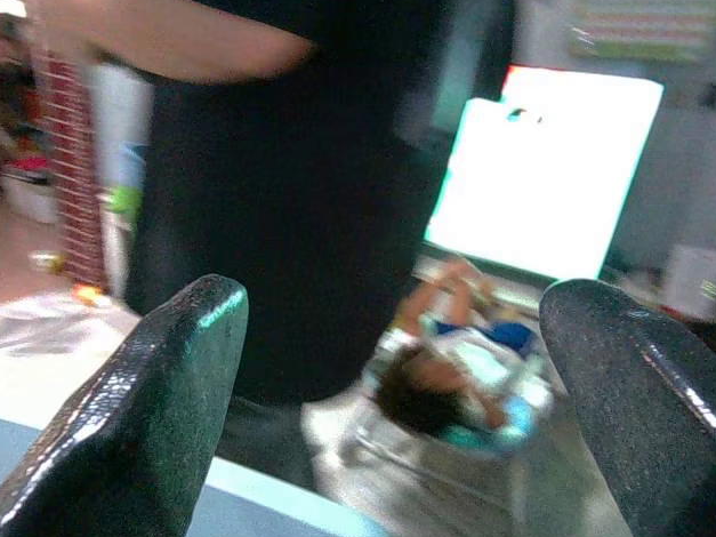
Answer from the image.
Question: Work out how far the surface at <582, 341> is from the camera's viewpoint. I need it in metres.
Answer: The depth is 0.085 m.

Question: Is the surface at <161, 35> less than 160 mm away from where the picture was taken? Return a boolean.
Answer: False

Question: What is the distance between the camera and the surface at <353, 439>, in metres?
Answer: Depth: 1.156 m.

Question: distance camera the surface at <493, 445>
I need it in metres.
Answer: I'd estimate 0.891 m.

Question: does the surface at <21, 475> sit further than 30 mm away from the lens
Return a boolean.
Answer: True

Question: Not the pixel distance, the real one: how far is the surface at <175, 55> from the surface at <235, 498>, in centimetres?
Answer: 31.8 cm or so.

